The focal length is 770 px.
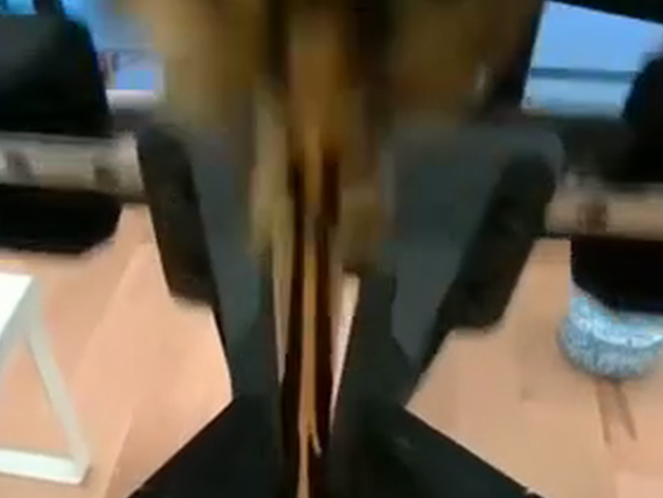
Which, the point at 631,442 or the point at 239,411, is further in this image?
the point at 631,442

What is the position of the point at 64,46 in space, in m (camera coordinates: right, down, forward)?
(-0.052, -0.039, 0.145)

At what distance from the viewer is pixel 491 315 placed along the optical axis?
142 mm

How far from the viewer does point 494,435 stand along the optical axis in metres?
0.466

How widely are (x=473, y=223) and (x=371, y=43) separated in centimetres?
5.5

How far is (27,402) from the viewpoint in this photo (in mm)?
465

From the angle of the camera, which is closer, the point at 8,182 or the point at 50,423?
the point at 8,182

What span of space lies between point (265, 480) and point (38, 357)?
0.303 metres

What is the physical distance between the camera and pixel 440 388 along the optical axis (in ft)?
1.616

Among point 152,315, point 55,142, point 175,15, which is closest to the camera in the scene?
point 175,15

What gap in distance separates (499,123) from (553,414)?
374mm

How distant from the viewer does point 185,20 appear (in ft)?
0.283

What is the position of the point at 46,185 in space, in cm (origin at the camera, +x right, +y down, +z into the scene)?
(-6.4, -1.4, 16.6)

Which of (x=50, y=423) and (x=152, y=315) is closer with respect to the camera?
(x=50, y=423)

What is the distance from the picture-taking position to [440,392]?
489 mm

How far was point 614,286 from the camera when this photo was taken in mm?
177

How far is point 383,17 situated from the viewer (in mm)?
88

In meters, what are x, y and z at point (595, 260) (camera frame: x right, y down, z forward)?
(0.056, 0.003, 0.172)

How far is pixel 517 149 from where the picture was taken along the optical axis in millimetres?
140

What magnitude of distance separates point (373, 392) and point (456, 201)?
37 mm

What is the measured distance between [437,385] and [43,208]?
360mm

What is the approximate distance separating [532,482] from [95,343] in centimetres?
29.0

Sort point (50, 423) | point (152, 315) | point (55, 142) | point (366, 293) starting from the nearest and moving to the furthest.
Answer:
1. point (366, 293)
2. point (55, 142)
3. point (50, 423)
4. point (152, 315)
